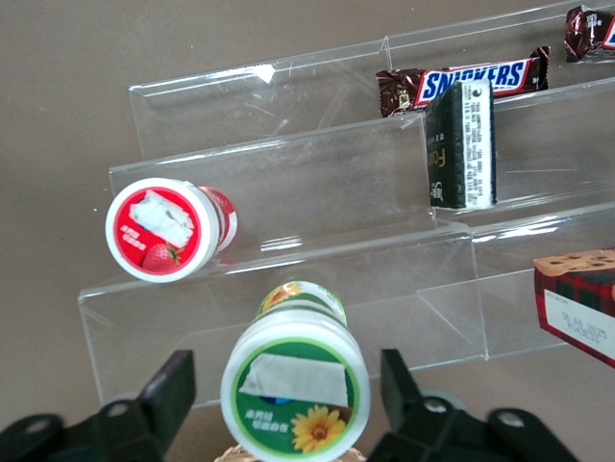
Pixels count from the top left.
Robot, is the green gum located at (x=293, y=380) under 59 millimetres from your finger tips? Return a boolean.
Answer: true
